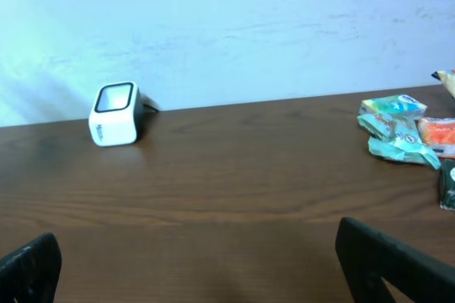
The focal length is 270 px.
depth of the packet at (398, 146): 13 in.
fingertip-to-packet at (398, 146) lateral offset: Right by 10 in.
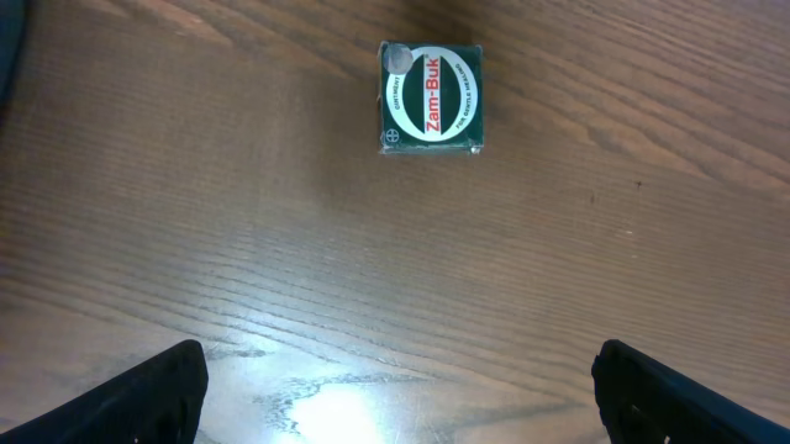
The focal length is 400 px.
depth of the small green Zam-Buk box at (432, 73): 9 in.
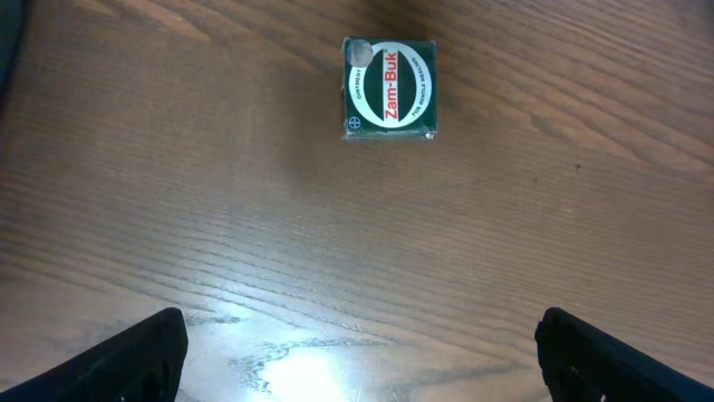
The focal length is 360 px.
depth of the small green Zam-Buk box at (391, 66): 9 in.
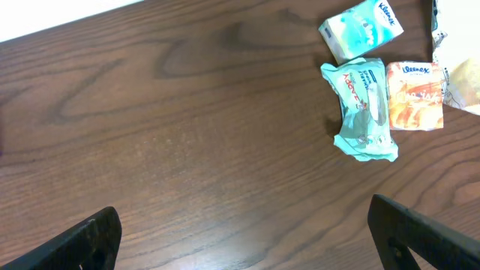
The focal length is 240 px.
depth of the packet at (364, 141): 10 in.
